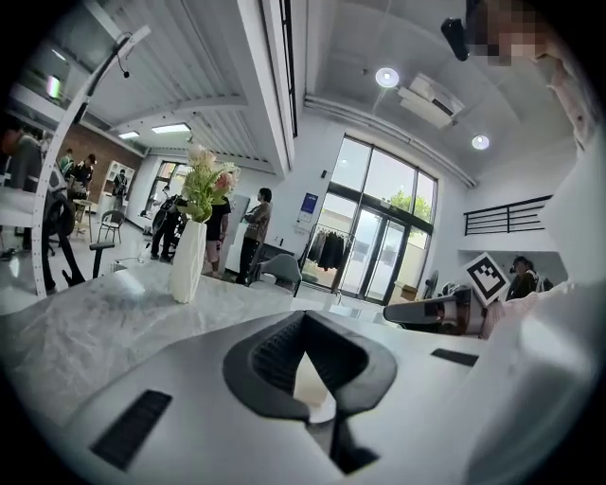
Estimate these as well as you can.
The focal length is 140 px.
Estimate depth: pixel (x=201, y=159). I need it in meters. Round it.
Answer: 0.2
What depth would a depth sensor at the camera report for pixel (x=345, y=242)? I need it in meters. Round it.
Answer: 3.5
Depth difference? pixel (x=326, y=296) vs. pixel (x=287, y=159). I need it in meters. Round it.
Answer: 0.5
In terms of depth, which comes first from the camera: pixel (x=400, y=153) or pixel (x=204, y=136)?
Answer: pixel (x=204, y=136)
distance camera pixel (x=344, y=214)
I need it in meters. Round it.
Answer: 3.5
